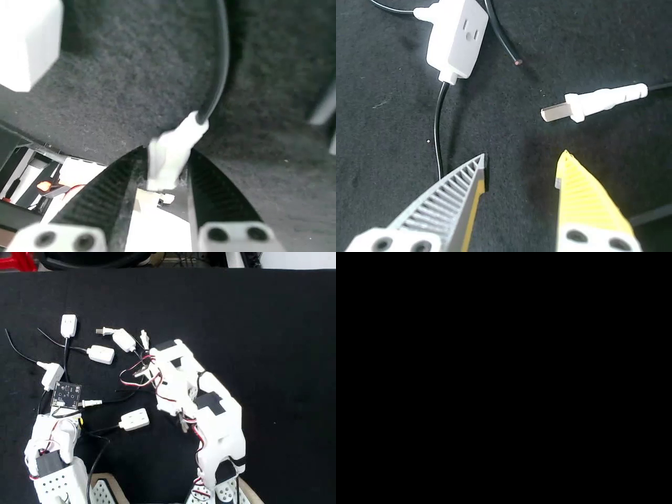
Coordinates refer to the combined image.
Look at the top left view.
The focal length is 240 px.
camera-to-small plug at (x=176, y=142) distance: 4.4 in.
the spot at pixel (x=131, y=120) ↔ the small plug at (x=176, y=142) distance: 1.1 in.
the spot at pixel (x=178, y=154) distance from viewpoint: 4.5 in.
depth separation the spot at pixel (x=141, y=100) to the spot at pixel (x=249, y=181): 1.6 in.
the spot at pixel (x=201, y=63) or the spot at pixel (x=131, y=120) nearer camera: The spot at pixel (x=201, y=63).
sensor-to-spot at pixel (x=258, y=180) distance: 5.5 in.
